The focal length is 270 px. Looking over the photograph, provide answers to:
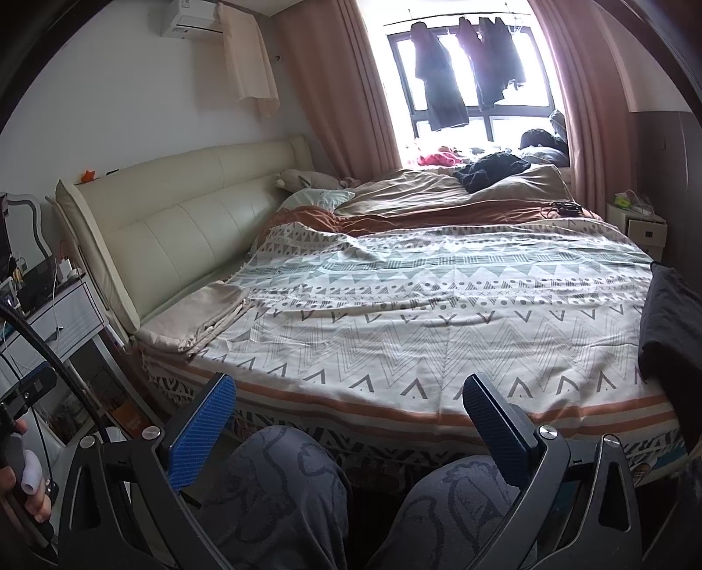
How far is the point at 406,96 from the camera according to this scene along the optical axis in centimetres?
218.8

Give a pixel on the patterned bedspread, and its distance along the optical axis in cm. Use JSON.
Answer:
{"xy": [438, 315], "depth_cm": 51.9}

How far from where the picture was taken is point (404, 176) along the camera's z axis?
1715 mm

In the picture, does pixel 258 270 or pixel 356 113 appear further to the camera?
pixel 356 113

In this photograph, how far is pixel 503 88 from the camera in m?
1.420

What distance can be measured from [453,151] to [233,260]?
6.117 ft

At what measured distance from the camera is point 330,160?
1.919m

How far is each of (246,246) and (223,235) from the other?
0.174 metres

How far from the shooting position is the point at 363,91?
1522 mm

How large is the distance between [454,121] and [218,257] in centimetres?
198.0

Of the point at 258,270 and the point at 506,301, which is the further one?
the point at 258,270

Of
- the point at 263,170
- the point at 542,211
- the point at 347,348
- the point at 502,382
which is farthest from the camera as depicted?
the point at 263,170

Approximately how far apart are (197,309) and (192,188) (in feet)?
2.438

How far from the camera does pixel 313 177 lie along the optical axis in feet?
5.627

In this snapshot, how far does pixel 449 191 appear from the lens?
1491 mm

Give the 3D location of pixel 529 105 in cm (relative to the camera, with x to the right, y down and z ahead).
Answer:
(167.7, -186.5, 175.9)

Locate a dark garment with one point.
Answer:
(667, 324)

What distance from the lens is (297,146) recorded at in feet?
6.119

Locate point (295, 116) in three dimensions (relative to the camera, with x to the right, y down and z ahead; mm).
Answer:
(-471, -1434, 1805)
